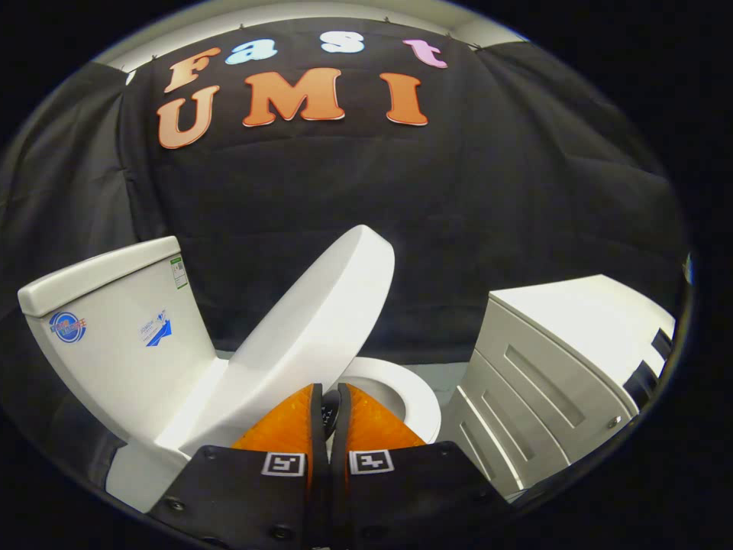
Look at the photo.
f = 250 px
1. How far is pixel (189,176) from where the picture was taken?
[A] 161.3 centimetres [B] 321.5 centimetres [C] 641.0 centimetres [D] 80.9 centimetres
[D] 80.9 centimetres
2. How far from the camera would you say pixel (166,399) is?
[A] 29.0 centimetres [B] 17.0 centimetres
[A] 29.0 centimetres
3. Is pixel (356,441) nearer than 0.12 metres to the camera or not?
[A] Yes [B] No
[A] Yes
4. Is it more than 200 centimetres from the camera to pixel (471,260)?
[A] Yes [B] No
[B] No
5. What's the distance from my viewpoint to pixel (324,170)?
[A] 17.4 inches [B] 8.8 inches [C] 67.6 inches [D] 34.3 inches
[D] 34.3 inches
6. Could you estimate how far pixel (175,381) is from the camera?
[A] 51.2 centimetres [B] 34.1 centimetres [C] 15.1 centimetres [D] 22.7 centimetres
[B] 34.1 centimetres
